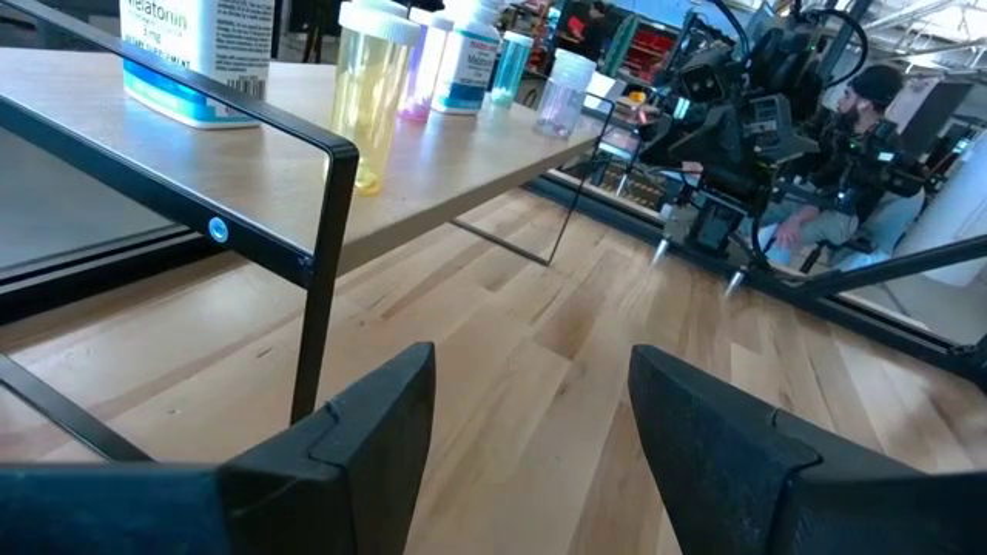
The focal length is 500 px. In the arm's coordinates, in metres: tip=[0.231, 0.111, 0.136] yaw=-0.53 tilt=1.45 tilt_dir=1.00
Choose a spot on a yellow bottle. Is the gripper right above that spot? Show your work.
Yellow bottle: pixel (378, 39)
Going straight down, the gripper lands: below the picture
Offset right in the picture ~ -0.063 m
Offset up in the picture ~ 0.085 m
Picture right, in the arm's axes = (cos(yaw), sin(yaw)) = (cos(-0.53), sin(-0.53)) = (0.863, -0.506)
Picture up, in the arm's axes = (-sin(yaw), cos(yaw)) = (0.506, 0.863)
Move = offset right * picture right + offset up * picture up = -0.063 * (0.863, -0.506) + 0.085 * (0.506, 0.863) = (-0.011, 0.105) m
Target = tip + move = (0.231, 0.111) + (-0.011, 0.105) = (0.220, 0.216) m
Distance to move = sqrt((-0.011)**2 + 0.105**2) = 0.106 m
Lined up (within 0.02 m)? 0.106 >= 0.02, so no
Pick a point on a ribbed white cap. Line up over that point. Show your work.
Ribbed white cap: pixel (448, 23)
Going straight down, the gripper lands: below the picture
Offset right in the picture ~ -0.059 m
Offset up in the picture ~ 0.279 m
Picture right, in the arm's axes = (cos(yaw), sin(yaw)) = (cos(-0.53), sin(-0.53)) = (0.863, -0.506)
Picture up, in the arm's axes = (-sin(yaw), cos(yaw)) = (0.506, 0.863)
Move = offset right * picture right + offset up * picture up = -0.059 * (0.863, -0.506) + 0.279 * (0.506, 0.863) = (0.090, 0.271) m
Target = tip + move = (0.231, 0.111) + (0.090, 0.271) = (0.321, 0.382) m
Distance to move = sqrt(0.090**2 + 0.271**2) = 0.286 m
Lined up already (within 0.02 m)? 0.286 >= 0.02, so no
